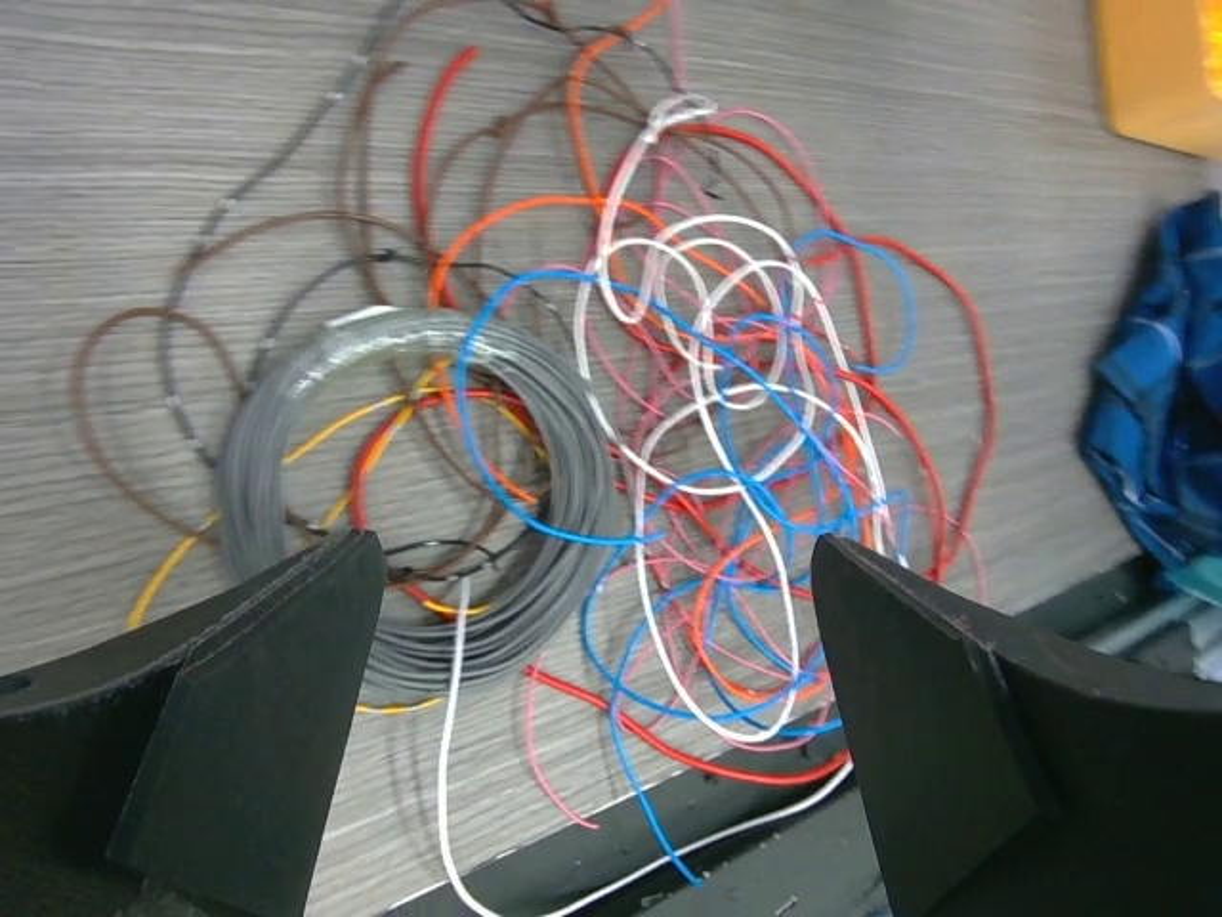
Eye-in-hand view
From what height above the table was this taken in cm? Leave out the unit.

23.5

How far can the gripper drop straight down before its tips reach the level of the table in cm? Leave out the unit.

10.5

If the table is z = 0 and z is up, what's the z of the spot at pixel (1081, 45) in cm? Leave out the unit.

0.0

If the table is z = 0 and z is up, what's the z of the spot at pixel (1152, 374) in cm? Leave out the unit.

2.8

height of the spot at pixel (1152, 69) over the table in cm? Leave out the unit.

3.0

